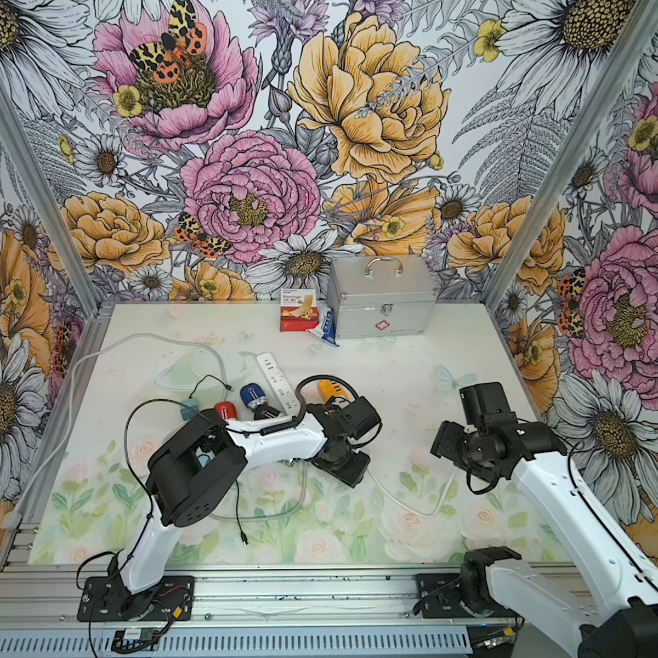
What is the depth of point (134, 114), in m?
0.87
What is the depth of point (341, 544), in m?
0.82
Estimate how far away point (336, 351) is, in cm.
112.8
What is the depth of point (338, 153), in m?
0.93
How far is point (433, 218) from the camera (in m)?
1.06
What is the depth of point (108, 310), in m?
1.25
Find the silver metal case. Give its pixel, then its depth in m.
(373, 295), 1.062 m
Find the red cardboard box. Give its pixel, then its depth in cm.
(299, 311), 117.1 cm
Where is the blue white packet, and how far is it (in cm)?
(325, 329), 112.1 cm
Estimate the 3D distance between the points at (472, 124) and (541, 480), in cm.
74.2
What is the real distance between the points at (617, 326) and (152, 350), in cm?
105.8
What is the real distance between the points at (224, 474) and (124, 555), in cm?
27.2
